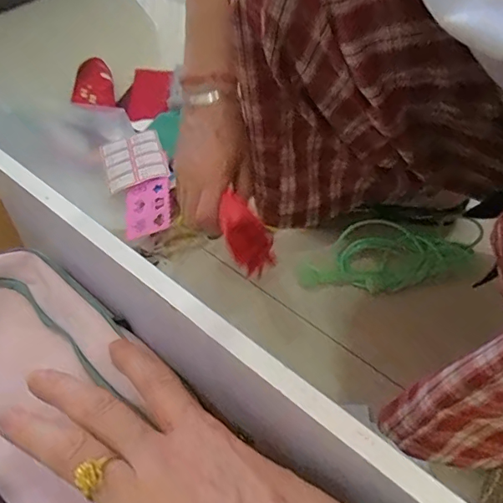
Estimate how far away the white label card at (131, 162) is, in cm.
67.4
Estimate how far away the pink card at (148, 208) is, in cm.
61.1
